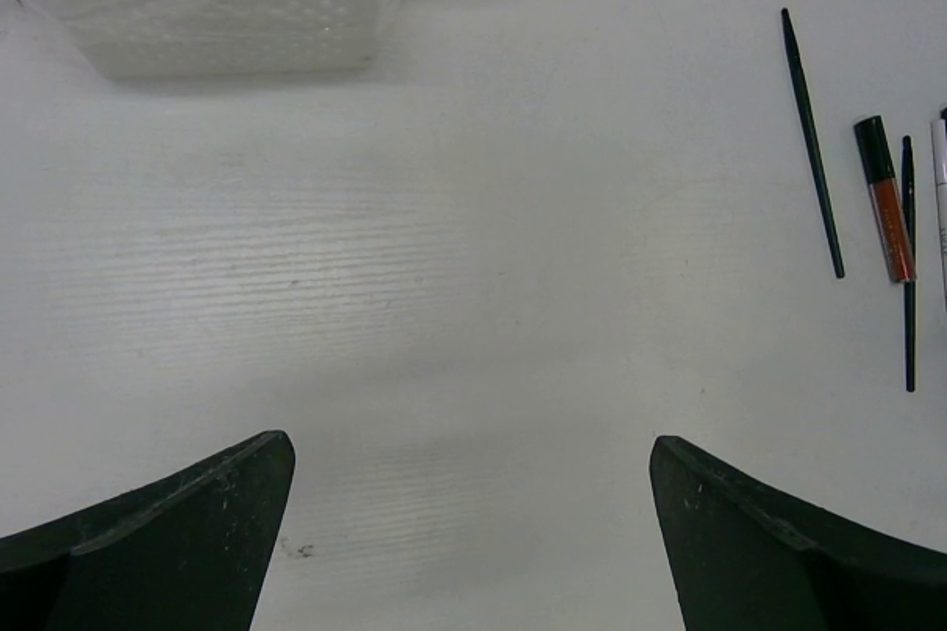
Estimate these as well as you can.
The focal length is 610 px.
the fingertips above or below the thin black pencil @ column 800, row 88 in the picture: below
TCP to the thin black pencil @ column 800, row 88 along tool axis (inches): 11
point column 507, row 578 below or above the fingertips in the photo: below
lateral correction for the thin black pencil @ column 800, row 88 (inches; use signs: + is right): 7
